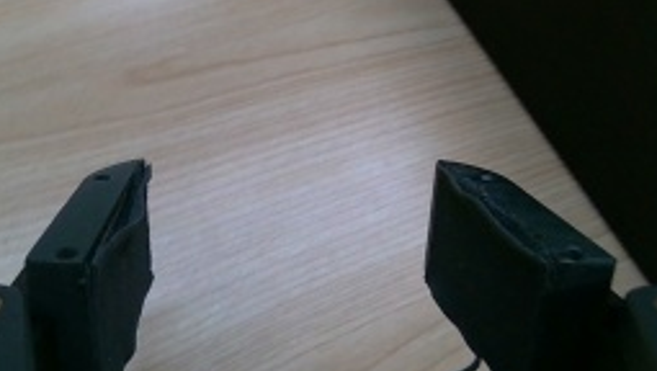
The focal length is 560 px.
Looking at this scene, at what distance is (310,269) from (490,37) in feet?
0.336

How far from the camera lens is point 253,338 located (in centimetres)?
14.2

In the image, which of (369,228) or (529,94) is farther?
(529,94)

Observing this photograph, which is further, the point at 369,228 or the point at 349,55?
the point at 349,55

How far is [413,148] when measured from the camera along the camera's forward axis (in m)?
0.178

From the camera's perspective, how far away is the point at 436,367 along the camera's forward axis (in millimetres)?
151

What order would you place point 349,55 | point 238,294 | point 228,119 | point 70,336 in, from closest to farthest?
point 70,336 → point 238,294 → point 228,119 → point 349,55

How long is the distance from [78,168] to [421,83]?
11.2 centimetres

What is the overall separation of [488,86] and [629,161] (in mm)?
49

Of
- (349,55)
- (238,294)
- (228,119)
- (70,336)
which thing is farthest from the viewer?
(349,55)

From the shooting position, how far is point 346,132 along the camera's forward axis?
174mm

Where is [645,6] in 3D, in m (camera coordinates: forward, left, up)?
(0.149, -0.077, 0.044)

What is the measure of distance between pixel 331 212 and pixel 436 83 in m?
0.061

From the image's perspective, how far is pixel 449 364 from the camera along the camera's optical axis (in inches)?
6.01

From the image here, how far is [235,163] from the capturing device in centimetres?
16.1

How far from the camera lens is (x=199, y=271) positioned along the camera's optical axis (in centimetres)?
14.5

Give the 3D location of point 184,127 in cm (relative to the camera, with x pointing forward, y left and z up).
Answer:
(16.1, 4.3, 1.7)

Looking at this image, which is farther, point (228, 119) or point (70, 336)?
point (228, 119)

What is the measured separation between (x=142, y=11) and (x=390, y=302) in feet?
0.389

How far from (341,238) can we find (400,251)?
17 millimetres

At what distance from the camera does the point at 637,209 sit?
171 millimetres

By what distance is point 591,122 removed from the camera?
0.569 feet

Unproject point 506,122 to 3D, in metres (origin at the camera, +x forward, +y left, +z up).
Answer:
(0.191, -0.056, 0.021)
